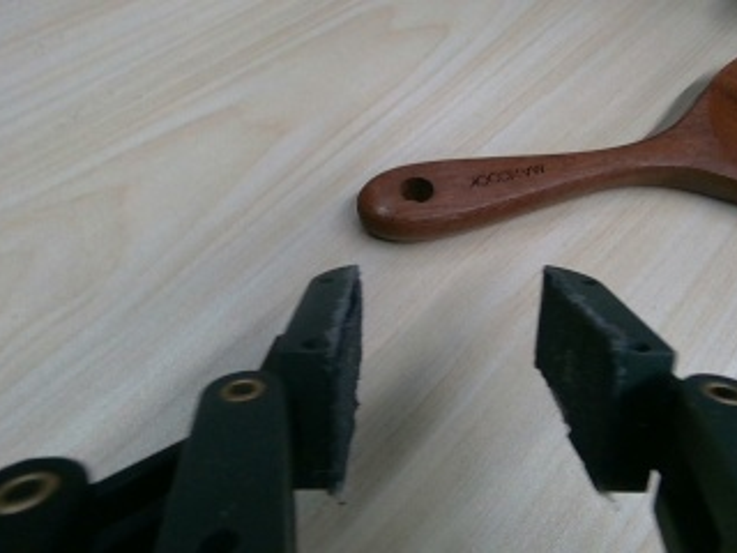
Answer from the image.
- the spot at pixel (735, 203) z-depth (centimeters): 16.8
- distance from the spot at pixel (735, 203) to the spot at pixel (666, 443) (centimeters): 14.2
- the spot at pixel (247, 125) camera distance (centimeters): 17.0
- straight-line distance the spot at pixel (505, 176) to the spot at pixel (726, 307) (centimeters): 8.4
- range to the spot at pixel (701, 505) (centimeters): 6.0
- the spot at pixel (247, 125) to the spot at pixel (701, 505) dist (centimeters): 15.9
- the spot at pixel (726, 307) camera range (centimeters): 15.1
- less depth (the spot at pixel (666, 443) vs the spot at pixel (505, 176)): spot at pixel (666, 443)
